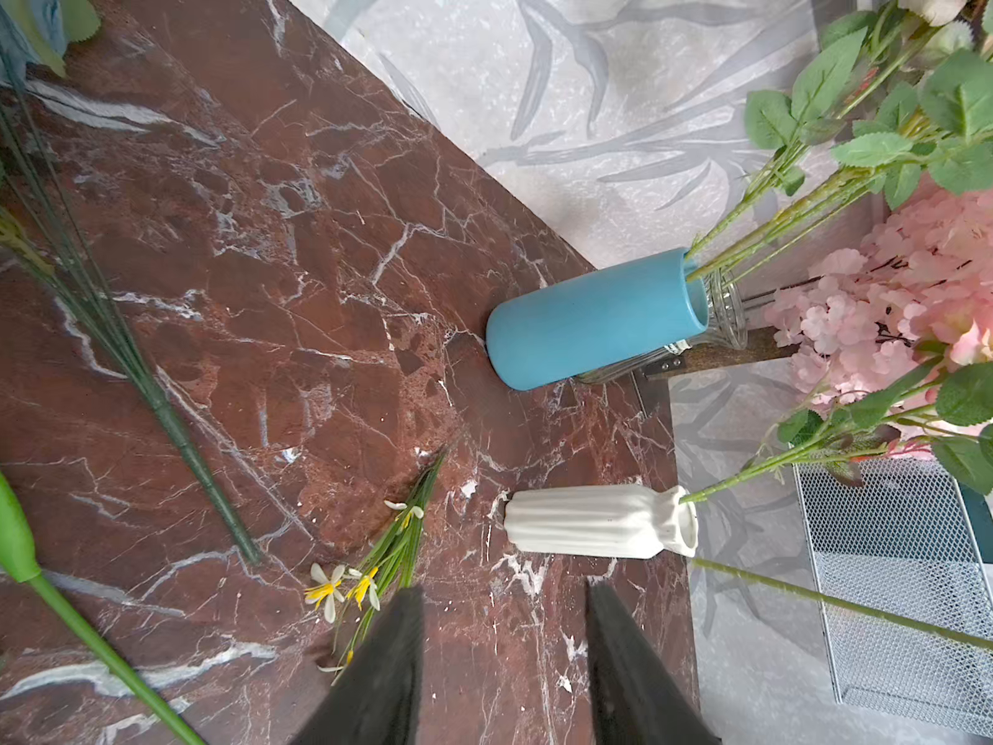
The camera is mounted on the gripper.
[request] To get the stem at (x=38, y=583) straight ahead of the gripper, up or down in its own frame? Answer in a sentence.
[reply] In gripper coordinates, the vertical direction toward the stem at (x=38, y=583) is down.
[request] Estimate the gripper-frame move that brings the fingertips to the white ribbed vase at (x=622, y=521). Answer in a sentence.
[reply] The TCP reaches the white ribbed vase at (x=622, y=521) after a tool-frame translation of 9.9 centimeters to the right, 17.9 centimeters down and 20.0 centimeters forward.
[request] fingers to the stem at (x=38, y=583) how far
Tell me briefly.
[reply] Around 24.1 centimeters to the stem at (x=38, y=583).
